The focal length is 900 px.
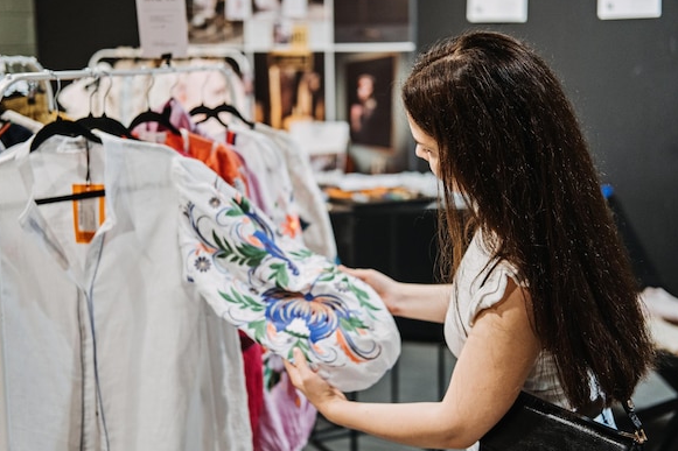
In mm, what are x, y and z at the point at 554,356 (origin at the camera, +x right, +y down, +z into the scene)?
(357, 216, 1487)

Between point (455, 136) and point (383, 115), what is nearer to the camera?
point (455, 136)

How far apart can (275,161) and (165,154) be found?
0.73 metres

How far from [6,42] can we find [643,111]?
2.41 meters

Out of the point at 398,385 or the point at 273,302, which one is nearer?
the point at 273,302

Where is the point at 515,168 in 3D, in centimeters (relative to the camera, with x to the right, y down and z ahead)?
(28, -9, 143)

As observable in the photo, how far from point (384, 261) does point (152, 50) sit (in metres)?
2.67

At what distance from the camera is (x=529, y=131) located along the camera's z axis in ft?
4.69

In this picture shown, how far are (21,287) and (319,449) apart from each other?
2169 millimetres

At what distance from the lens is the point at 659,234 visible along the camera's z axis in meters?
3.67

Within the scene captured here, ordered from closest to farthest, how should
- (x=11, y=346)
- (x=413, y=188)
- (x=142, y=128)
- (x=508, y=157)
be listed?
(x=508, y=157) < (x=11, y=346) < (x=142, y=128) < (x=413, y=188)

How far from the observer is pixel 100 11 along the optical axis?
5.03m

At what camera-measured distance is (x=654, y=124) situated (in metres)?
3.59

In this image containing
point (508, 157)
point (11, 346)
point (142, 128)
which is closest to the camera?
point (508, 157)

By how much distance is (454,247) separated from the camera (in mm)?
1711

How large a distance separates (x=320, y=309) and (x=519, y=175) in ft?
1.64

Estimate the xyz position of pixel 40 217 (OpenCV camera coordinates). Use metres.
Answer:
(-0.56, -0.02, 1.69)

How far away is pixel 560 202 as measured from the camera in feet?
4.72

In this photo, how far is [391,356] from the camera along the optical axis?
1.71 metres

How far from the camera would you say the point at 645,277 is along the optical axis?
3.67 meters

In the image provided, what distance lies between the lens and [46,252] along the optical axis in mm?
1712

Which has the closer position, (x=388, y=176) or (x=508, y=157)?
(x=508, y=157)

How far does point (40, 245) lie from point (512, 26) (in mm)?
3062
